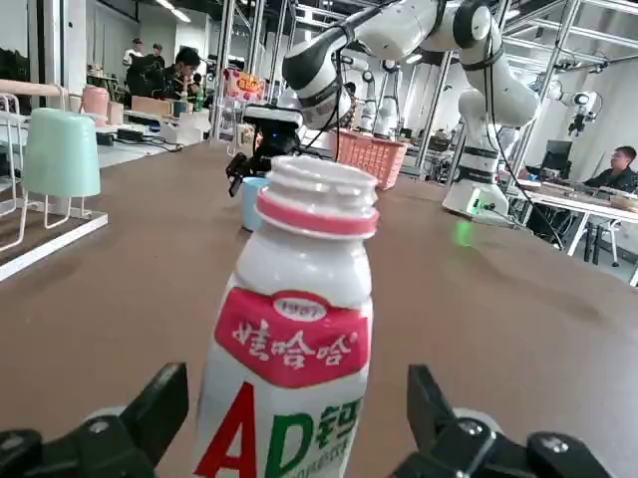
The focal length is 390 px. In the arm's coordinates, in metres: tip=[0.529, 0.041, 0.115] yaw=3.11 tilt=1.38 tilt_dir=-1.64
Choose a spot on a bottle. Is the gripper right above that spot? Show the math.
Bottle: pixel (284, 338)
Going straight down, the gripper lands at: (300, 369)
Gap right in the picture ≈ -0.008 m
Gap up in the picture ≈ -0.031 m, ignoring height (the point only appears above the landing spot because of the viewpoint)
Picture right, in the arm's axes = (cos(yaw), sin(yaw)) = (cos(3.11), sin(3.11)) = (-1.000, 0.032)
Picture up, in the arm's axes = (-sin(yaw), cos(yaw)) = (-0.032, -1.000)
Move = gap right · picture right + gap up · picture up = -0.008 · (-1.000, 0.032) + (-0.031) · (-0.032, -1.000) = (0.009, 0.031) m
Goal = tip + move = (0.529, 0.041) + (0.009, 0.031) = (0.538, 0.072) m
Length of the move = √(0.009² + 0.031²) = 0.032 m
Lined up (within 0.02 m)? 0.032 ≥ 0.02, so no
